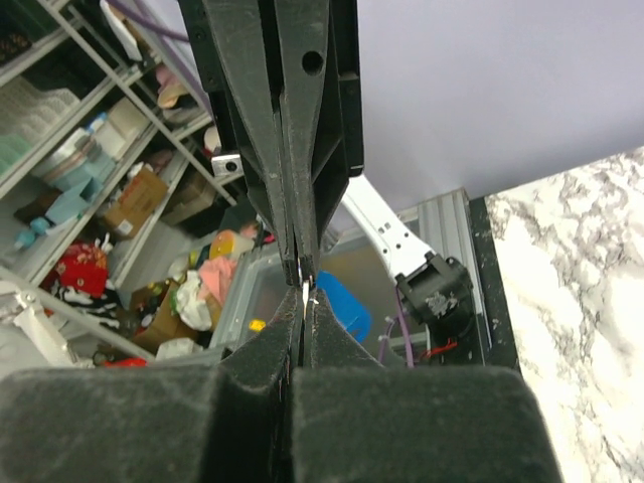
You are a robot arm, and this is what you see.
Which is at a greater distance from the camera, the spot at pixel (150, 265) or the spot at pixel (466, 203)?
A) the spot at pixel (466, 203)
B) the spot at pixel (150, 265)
B)

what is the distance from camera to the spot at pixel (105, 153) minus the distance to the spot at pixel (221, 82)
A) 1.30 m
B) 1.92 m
B)

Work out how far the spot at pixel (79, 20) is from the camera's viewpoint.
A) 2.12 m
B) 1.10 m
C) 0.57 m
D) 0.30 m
A)

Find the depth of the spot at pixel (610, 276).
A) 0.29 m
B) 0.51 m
B)

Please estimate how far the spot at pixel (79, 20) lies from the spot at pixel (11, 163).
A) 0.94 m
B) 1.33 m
A)

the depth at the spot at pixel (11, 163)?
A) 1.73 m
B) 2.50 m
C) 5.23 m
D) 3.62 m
A)

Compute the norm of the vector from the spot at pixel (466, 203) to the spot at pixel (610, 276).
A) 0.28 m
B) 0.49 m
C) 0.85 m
A)

